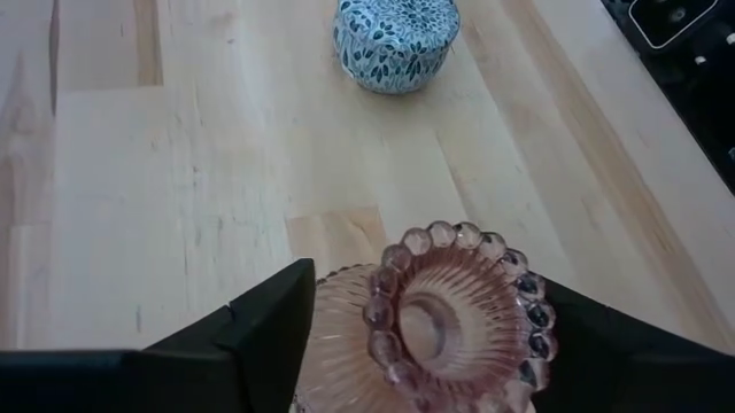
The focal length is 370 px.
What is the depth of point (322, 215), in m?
0.169
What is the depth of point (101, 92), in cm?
17.1
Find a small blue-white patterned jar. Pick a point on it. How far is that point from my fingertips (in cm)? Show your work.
Where the fingertips would meet: at (405, 275), depth: about 11.0 cm
Small blue-white patterned jar: at (394, 34), depth: about 16.9 cm
Ahead = object depth - fingertip depth = 16.9 - 11.0 = 5.9 cm
Right of the fingertips: about 0.1 cm
Down from the fingertips: about -9.9 cm
Distance = sqrt(ahead^2 + right^2 + down^2) = sqrt(5.9^2 + 0.1^2 + (-9.9)^2) = 11.5 cm
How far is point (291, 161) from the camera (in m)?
0.177
